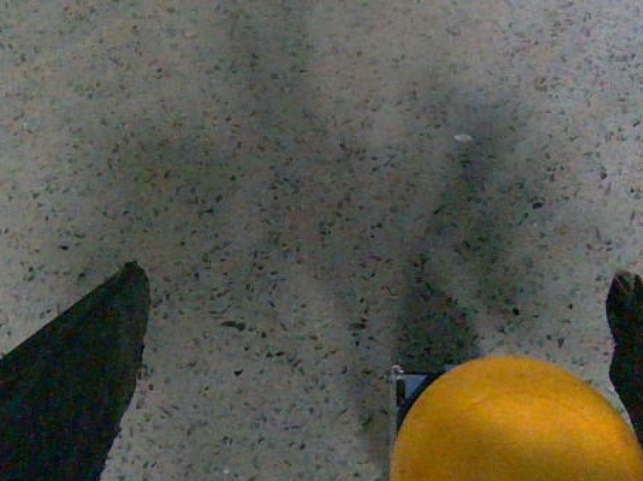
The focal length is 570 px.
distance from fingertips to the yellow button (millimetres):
36
